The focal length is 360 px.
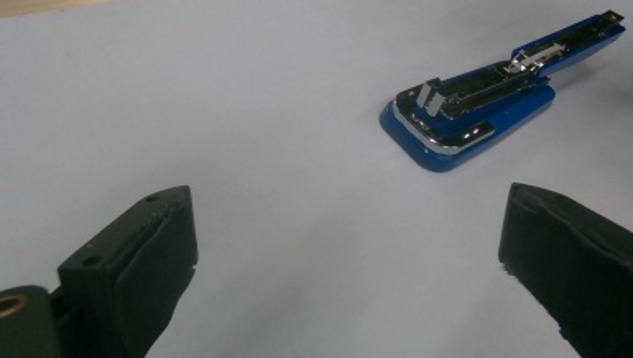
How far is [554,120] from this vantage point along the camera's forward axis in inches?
10.08

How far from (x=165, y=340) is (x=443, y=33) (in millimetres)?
307

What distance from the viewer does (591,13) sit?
0.37 metres

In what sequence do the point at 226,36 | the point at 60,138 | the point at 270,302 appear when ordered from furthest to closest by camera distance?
the point at 226,36 → the point at 60,138 → the point at 270,302

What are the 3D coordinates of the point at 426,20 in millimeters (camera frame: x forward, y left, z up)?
(320, -99, 142)

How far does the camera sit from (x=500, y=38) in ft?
1.04

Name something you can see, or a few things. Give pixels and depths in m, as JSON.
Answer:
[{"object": "stapler", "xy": [472, 105], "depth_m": 0.213}]

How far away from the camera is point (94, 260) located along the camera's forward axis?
0.206ft

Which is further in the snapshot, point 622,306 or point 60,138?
point 60,138

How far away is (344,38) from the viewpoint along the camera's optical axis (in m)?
0.29

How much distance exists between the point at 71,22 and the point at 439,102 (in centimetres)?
26.3

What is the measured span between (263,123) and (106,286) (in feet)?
0.55

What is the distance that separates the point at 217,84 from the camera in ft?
0.77

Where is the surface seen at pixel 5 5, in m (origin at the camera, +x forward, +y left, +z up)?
(0.286, 0.253, 0.141)

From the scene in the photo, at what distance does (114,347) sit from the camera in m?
0.06

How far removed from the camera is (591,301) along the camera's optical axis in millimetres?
68

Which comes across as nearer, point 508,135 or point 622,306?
point 622,306
